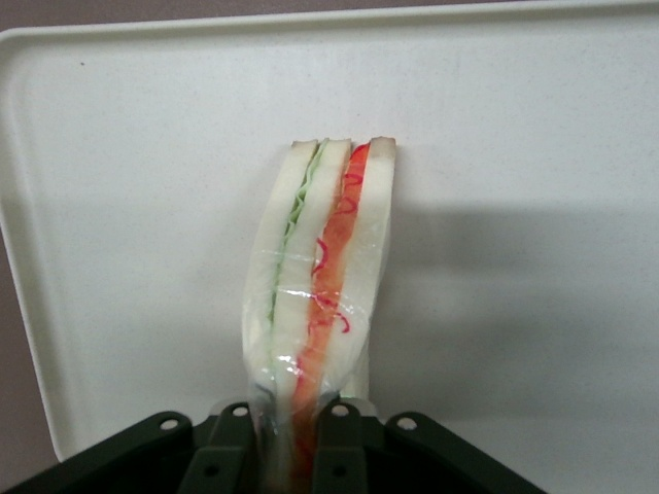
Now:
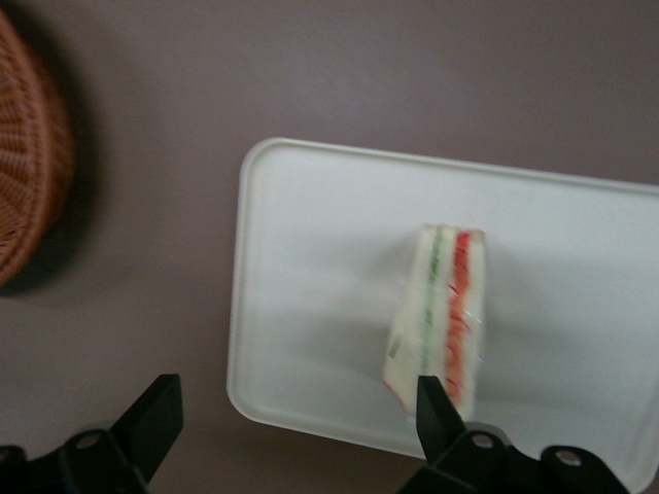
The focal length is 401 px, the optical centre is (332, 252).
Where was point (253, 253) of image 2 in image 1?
[41, 238]
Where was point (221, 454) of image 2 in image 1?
out of view
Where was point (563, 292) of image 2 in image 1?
[539, 222]
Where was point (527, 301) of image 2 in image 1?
[481, 245]
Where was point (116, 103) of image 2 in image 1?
out of view
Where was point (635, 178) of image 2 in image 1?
out of view
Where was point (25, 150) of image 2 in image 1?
out of view
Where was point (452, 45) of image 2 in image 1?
out of view
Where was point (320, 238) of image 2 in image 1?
[133, 196]
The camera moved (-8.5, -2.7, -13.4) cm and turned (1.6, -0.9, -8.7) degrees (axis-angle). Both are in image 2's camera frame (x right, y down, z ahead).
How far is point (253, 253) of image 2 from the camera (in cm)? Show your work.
Match in image 1: (41, 238)
Lens distortion: small
With the camera's turn undone = (41, 238) rotated by (-1.6, 0.9, 8.7) degrees = (56, 206)
Disparity in x = 56 - 253 = -197 px
Pixels from centre = 56 - 332 = -276 px
Depth = (focal length * move right - pixels from centre * move ahead) / disparity = (401 * (-8.5) - (-276) * (-13.4)) / (-197) = (-3408.5 - 3698.4) / (-197) = -7106.9 / (-197) = 36.1 cm
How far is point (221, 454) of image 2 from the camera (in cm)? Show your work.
Match in image 1: out of view, so can't triangulate
Depth by eye ~ 41.3 cm
